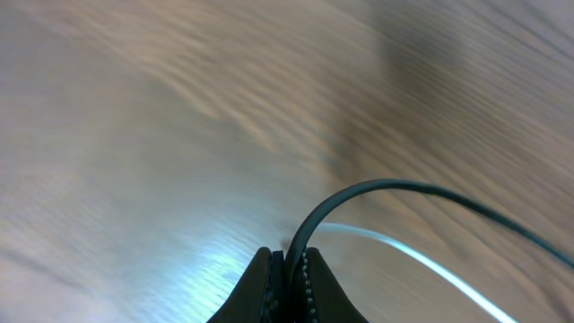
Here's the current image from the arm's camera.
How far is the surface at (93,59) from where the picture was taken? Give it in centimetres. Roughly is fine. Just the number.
27

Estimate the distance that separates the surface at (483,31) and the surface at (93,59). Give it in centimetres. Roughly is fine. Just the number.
35

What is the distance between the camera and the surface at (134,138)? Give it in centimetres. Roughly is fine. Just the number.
26

